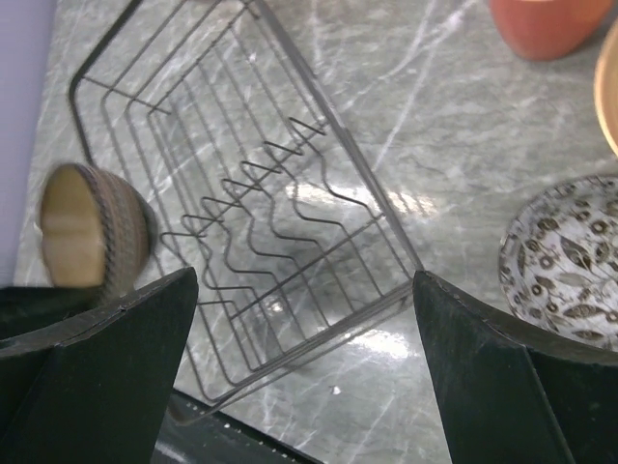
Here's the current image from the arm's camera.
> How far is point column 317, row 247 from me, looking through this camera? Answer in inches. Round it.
15 inches or so.
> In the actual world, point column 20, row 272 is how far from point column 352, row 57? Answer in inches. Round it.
About 28 inches, straight-line.
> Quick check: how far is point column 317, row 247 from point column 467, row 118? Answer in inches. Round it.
My estimate is 7 inches.
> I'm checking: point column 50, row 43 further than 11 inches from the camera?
yes
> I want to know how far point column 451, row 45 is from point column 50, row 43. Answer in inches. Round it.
The distance is about 29 inches.
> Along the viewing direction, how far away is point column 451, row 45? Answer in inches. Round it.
Roughly 13 inches.
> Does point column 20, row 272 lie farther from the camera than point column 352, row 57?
yes
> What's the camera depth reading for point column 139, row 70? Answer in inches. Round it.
22 inches from the camera.
